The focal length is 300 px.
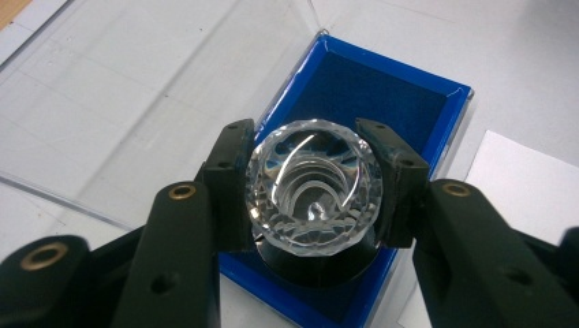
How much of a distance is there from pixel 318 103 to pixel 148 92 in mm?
109

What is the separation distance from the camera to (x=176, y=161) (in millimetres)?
164

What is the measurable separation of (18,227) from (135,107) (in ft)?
0.294

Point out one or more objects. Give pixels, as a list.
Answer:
- faceted stamp [314,185]

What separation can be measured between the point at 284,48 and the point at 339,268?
0.455ft

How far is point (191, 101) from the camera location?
17.8 cm

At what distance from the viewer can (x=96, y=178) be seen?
166mm

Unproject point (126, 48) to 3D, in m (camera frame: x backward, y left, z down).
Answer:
(-0.199, 0.111, -0.078)

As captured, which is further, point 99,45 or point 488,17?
point 99,45

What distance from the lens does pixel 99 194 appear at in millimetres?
162

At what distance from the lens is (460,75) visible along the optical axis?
0.164 m

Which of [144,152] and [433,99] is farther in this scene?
[144,152]

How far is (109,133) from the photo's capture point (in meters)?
0.176

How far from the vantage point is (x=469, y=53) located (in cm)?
16.9

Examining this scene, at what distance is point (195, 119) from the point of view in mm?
173

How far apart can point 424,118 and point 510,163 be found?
4.9cm

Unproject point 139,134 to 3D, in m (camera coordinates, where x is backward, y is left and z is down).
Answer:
(-0.173, 0.088, -0.017)

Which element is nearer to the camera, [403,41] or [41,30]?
[403,41]
